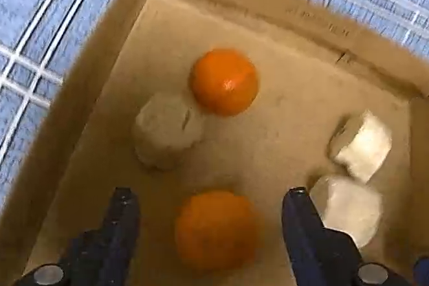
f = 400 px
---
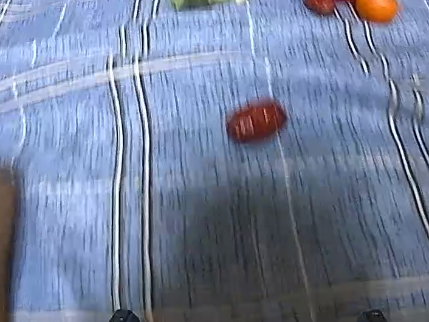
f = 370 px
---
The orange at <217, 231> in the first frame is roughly 3.3 centimetres across.
